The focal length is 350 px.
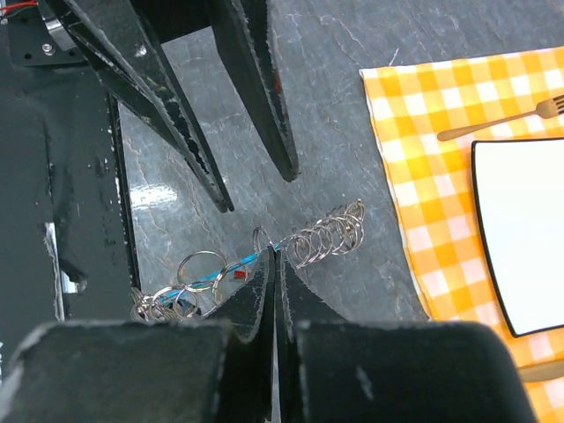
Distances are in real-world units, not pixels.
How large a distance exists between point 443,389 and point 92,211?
1.165 ft

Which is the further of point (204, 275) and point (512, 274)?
point (512, 274)

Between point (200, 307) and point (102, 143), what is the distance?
7.43 inches

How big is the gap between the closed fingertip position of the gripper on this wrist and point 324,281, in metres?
0.21

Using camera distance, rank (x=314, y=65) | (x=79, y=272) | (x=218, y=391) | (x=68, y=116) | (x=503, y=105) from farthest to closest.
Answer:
1. (x=503, y=105)
2. (x=314, y=65)
3. (x=68, y=116)
4. (x=79, y=272)
5. (x=218, y=391)

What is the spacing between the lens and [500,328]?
1.213 ft

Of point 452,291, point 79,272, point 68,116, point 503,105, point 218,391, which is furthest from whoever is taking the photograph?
point 503,105

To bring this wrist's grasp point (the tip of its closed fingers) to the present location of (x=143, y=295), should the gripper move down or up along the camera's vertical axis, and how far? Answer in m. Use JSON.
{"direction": "down", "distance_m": 0.057}

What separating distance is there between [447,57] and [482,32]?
7.2cm

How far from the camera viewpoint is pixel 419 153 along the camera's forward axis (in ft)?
1.28

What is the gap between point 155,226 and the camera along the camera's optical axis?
335 mm

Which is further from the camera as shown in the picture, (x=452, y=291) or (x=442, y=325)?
(x=452, y=291)

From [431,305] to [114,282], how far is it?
0.32 m

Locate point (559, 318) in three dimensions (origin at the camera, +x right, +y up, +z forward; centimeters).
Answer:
(30.2, -11.5, 36.9)

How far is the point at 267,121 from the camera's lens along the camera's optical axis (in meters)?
0.11

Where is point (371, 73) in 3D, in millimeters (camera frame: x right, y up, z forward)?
(106, 161, 397)

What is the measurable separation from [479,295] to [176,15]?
1.273 feet

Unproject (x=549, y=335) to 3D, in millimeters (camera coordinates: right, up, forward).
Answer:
(299, -137, 379)

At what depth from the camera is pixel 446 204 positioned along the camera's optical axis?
0.39 metres

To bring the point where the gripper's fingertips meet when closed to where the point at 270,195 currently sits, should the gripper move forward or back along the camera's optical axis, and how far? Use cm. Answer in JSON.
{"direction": "forward", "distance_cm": 21.1}

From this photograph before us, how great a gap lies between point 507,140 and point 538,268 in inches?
5.88

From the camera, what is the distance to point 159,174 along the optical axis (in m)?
0.34

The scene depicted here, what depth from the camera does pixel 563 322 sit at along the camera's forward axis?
1.210ft

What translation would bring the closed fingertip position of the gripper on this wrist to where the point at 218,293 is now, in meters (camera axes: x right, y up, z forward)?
(-0.057, -0.056, 0.177)

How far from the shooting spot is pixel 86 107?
1.126 feet

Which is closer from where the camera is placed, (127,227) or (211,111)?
(127,227)

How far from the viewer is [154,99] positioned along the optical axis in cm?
9.9
